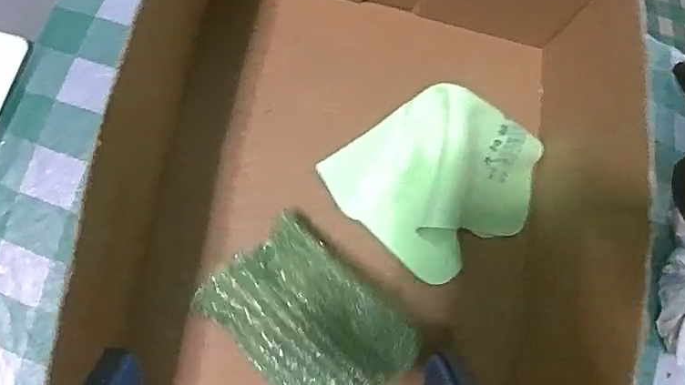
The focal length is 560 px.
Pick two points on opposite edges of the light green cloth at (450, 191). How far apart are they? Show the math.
True size ~ 8.9 cm
Edges: (395, 111), (482, 236)
Size in pixels = sqrt((482 - 395)**2 + (236 - 111)**2) = 152 px
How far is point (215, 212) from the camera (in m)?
0.31
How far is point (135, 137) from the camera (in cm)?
24.6
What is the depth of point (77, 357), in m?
0.21
